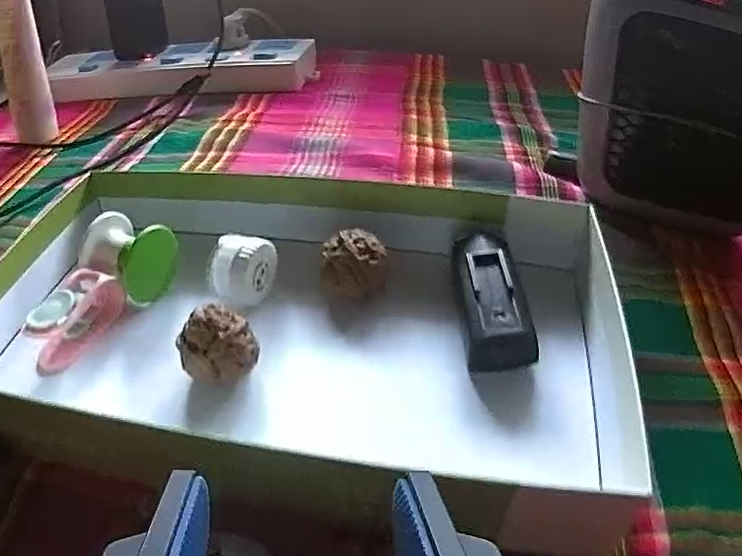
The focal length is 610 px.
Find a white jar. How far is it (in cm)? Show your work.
Location: (243, 267)
Edge pixels: (209, 267), (275, 277)
Size in the image = √((275 - 209)² + (277 - 267)²) = 67 px
Actual size ≈ 2.7 cm
Depth = focal length · actual size / size in the image = 610 · 2.7 / 67 = 24.6 cm
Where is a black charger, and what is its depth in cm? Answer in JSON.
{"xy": [492, 302], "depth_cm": 21.4}
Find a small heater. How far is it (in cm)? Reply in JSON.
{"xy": [690, 100], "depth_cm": 23.1}
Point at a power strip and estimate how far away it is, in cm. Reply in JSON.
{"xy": [191, 65], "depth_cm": 45.5}
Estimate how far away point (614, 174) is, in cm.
27.3
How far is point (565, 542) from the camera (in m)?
0.152
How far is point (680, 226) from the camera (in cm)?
27.3
